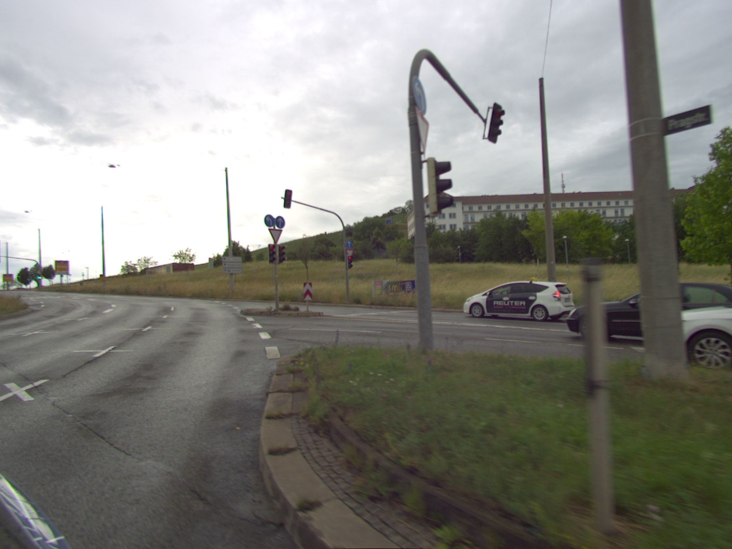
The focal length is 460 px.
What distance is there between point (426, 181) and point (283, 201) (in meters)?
20.1

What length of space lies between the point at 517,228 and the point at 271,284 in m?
40.2

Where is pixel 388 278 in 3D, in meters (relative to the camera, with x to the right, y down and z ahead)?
(2.68, 0.45, 54.49)

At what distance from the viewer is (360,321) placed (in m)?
20.6

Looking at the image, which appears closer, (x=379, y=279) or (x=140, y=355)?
(x=140, y=355)

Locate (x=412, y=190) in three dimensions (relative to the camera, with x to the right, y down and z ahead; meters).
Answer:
(0.74, -1.29, 7.15)

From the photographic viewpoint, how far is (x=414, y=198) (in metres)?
7.12

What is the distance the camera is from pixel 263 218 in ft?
69.5

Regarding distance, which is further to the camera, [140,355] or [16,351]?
[16,351]

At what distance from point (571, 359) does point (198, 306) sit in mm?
36676

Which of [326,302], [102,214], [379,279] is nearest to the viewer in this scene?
[326,302]

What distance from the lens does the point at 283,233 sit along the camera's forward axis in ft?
70.1

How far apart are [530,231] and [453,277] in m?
10.9

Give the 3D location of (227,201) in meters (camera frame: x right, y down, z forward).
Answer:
(-12.93, -6.63, 42.97)

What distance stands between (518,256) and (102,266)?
204 feet

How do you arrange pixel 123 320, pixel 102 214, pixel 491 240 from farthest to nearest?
pixel 491 240 > pixel 102 214 > pixel 123 320

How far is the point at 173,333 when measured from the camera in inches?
610

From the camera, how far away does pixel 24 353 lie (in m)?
11.7

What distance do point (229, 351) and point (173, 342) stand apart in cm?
320

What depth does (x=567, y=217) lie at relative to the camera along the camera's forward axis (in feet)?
214

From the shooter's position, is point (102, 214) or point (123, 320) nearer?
point (123, 320)

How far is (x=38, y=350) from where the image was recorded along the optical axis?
39.5 ft

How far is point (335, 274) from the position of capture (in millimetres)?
65695
